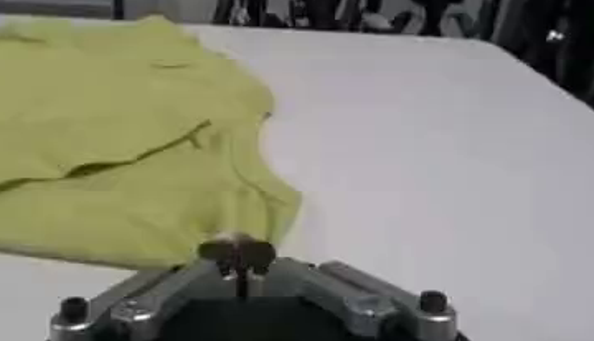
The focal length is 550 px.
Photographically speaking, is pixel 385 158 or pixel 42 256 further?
pixel 385 158

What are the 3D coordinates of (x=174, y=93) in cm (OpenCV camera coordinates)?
(-9.5, -6.0, 41.3)

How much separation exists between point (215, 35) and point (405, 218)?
336mm

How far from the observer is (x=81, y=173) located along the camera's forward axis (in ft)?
0.98

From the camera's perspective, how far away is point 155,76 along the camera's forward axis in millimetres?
436

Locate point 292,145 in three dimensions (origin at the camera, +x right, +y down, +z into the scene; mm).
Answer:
(-4, -16, 362)

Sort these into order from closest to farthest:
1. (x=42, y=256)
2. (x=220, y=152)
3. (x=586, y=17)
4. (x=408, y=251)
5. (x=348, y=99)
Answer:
(x=42, y=256) < (x=408, y=251) < (x=220, y=152) < (x=348, y=99) < (x=586, y=17)

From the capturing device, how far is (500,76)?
1.748ft

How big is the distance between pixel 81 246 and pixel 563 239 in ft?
0.80

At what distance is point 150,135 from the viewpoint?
0.34 m

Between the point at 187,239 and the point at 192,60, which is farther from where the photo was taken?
the point at 192,60

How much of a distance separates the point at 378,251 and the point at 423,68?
11.98 inches

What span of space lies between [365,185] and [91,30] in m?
0.34

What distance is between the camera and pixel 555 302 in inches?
10.25

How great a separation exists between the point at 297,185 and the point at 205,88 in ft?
0.49

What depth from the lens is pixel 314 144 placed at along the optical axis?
0.37 meters

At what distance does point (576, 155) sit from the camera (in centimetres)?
39.9

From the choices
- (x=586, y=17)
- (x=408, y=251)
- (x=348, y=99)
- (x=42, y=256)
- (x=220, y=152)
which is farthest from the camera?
(x=586, y=17)

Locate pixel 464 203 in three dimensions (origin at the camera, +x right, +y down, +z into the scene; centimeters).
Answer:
(9.3, 1.8, 32.5)

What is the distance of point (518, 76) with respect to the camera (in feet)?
1.76

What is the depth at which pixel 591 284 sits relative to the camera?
0.906 ft

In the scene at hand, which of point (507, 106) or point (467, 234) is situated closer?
point (467, 234)

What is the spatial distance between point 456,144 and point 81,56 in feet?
1.04
